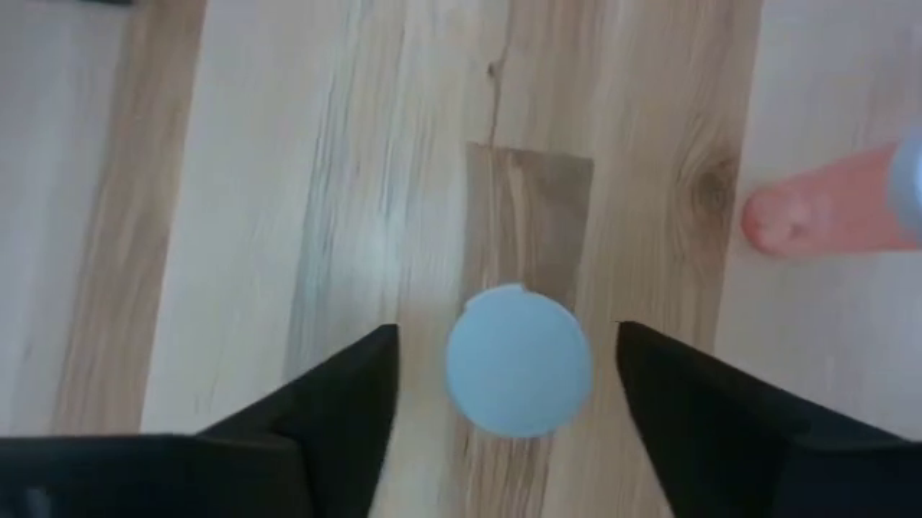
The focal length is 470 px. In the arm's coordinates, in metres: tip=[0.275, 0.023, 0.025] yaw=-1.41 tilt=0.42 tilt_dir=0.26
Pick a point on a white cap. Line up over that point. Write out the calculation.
White cap: pixel (520, 359)
Going straight down, the gripper lands at: (508, 345)
Offset right in the image ≈ 0.001 m
Offset up in the image ≈ 0.000 m
Image right, in the arm's axes = (cos(yaw), sin(yaw)) = (cos(-1.41), sin(-1.41)) = (0.160, -0.987)
Image up, in the arm's axes = (-sin(yaw), cos(yaw)) = (0.987, 0.160)
Move = offset right × image right + offset up × image up = 0.001 × (0.160, -0.987) + 0.000 × (0.987, 0.160) = (0.000, -0.001) m
New position = tip + move = (0.275, 0.023) + (0.000, -0.001) = (0.275, 0.022) m
Length of the move = √(0.000² + (-0.001)²) = 0.001 m
Lined up before moving (within 0.02 m)? 0.001 < 0.02, so yes
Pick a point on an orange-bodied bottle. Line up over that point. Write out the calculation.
Orange-bodied bottle: pixel (843, 209)
Going straight down, the gripper lands at: (508, 345)
Offset right in the image ≈ 0.076 m
Offset up in the image ≈ 0.030 m
Image right, in the arm's axes = (cos(yaw), sin(yaw)) = (cos(-1.41), sin(-1.41)) = (0.160, -0.987)
Image up, in the arm's axes = (-sin(yaw), cos(yaw)) = (0.987, 0.160)
Move = offset right × image right + offset up × image up = 0.076 × (0.160, -0.987) + 0.030 × (0.987, 0.160) = (0.042, -0.070) m
New position = tip + move = (0.275, 0.023) + (0.042, -0.070) = (0.317, -0.047) m
Length of the move = √(0.042² + (-0.070)²) = 0.082 m
Lined up before moving (within 0.02 m)? 0.082 ≥ 0.02, so no
